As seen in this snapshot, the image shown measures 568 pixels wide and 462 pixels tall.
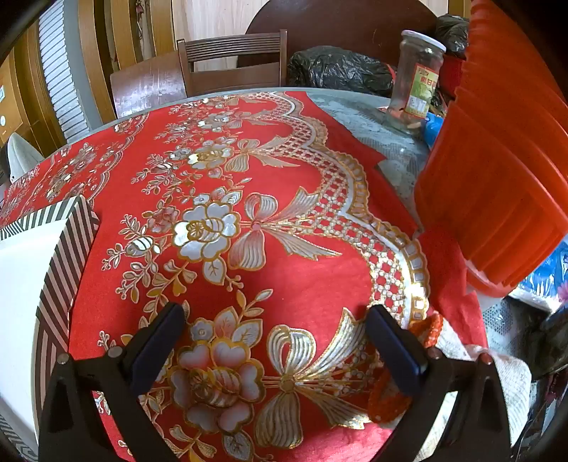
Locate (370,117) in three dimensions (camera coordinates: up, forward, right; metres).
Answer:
(0.221, 0.309, 0.169)

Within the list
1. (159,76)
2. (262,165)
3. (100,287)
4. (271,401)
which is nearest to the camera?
(271,401)

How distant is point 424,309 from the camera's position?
109mm

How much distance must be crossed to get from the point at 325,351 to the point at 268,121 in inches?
10.77

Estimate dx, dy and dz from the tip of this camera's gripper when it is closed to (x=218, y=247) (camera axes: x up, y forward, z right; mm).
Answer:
(33, 10, -38)

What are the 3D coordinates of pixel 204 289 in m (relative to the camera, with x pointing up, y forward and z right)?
(-0.027, 0.122, -0.041)

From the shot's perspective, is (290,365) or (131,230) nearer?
(290,365)

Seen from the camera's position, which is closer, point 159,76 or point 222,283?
point 222,283

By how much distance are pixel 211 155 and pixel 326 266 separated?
0.534 ft

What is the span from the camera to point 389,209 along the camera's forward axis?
0.151 metres

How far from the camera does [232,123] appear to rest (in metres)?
0.258

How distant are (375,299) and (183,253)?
12.5cm

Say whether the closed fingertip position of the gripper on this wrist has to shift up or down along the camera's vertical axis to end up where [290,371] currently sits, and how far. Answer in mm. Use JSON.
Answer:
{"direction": "down", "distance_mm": 27}

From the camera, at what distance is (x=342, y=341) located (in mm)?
103

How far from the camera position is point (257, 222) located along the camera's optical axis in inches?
5.97

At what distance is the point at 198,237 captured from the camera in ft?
0.473

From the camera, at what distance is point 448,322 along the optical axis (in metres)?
0.097

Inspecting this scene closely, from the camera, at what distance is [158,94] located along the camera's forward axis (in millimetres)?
609

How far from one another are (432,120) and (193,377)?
414mm

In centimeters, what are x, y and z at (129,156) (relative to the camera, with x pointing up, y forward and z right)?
(11.4, 22.3, -19.0)

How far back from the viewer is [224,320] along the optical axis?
11.1cm

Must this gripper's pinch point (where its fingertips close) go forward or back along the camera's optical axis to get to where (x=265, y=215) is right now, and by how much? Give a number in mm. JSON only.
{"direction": "forward", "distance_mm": 26}

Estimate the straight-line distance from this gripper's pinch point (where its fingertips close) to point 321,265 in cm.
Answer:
3.6

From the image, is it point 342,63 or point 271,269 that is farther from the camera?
point 342,63

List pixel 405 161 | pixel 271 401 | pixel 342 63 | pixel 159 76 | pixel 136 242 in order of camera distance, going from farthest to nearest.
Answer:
pixel 159 76
pixel 342 63
pixel 405 161
pixel 136 242
pixel 271 401

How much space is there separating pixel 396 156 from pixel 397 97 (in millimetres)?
128

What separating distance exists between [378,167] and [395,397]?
176 millimetres
